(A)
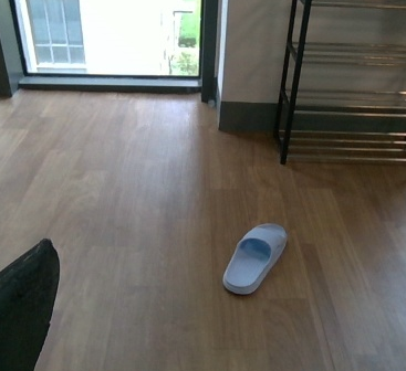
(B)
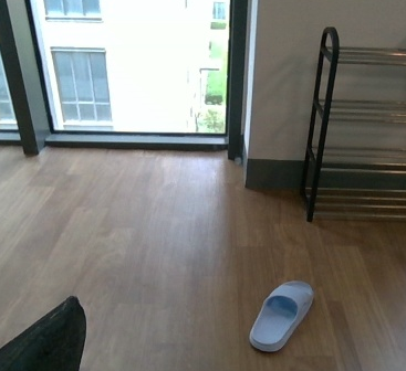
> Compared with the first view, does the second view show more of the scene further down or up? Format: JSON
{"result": "up"}
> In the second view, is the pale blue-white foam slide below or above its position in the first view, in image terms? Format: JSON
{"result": "below"}
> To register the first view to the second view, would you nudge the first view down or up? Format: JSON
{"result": "down"}
